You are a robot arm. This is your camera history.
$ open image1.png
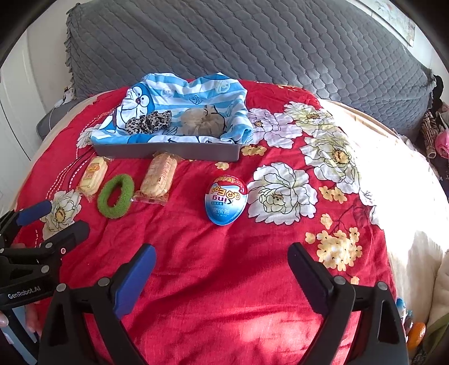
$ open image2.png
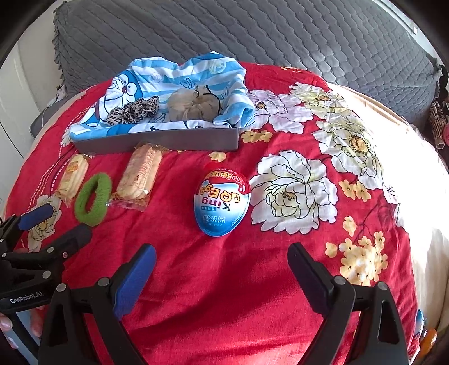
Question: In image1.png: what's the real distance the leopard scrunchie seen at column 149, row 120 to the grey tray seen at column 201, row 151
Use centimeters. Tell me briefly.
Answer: That's roughly 15.3 centimeters.

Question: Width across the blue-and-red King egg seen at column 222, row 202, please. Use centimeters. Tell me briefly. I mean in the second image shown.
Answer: It's about 4.9 centimeters across.

